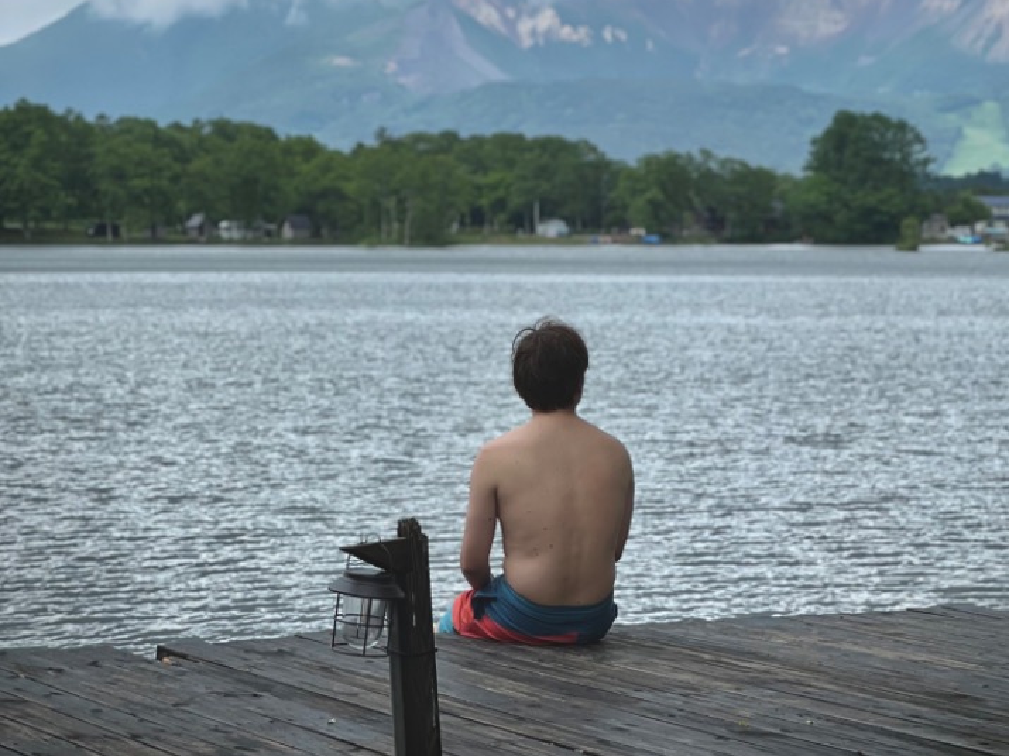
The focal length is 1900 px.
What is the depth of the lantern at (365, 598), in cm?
660.9
